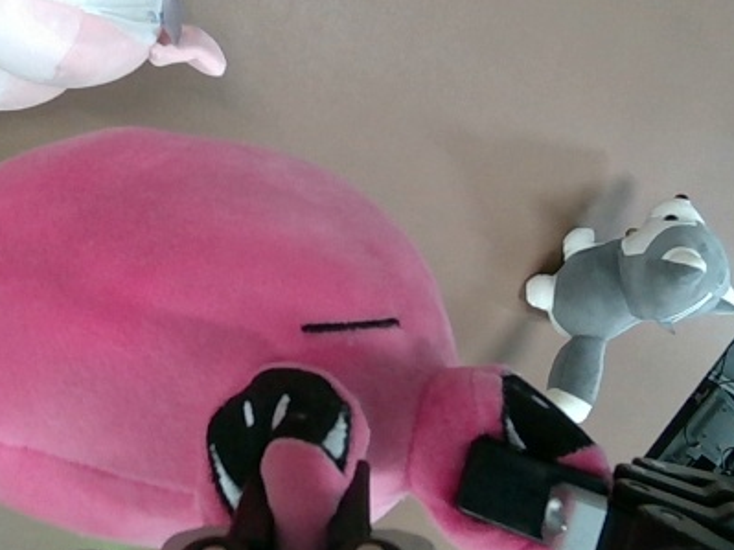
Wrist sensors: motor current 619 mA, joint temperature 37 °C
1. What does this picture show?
A gripper is up against a large pink plush toy, with other soft toys lying on a plain surface nearby.
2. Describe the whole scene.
A big pink stuffed toy with black patches fills much of the left and lower part of the view, with dark gripper parts at the bottom edge. A grey and white stuffed animal lies to the right, and part of a pale pink and white soft item shows in the top left corner. They are on a plain brownish surface, with some dark equipment at the right edge.
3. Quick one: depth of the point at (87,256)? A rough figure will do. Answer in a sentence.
Along the camera's viewing axis, the point at (87,256) is 0.19 meters out.
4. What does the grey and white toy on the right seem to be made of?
It seems to be made of soft plush fabric.
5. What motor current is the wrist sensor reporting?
The motor current is 619 mA.
